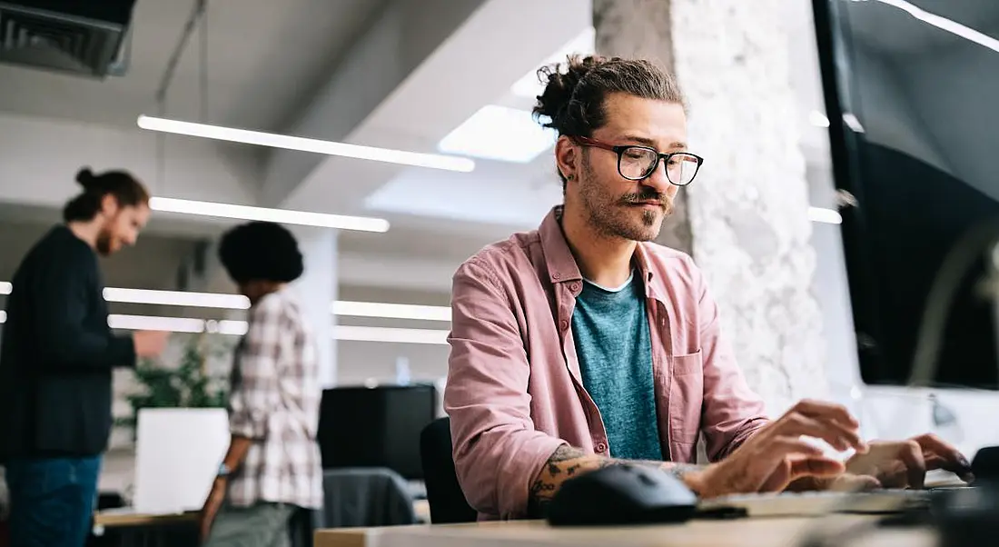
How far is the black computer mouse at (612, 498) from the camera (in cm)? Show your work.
Edges: (550, 501), (698, 501)
True size ≈ 9.2 cm
Apparent size = 698 - 550 = 148 px
Focal length ≈ 880 px
Depth = focal length * true size / apparent size = 880 * 9.2 / 148 = 54.7 cm
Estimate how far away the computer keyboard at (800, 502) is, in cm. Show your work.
Edges: (698, 508), (928, 500)
True size ≈ 15.8 cm
Apparent size = sqrt((928 - 698)^2 + (508 - 500)^2) = 230 px
Depth = focal length * true size / apparent size = 880 * 15.8 / 230 = 60.5 cm
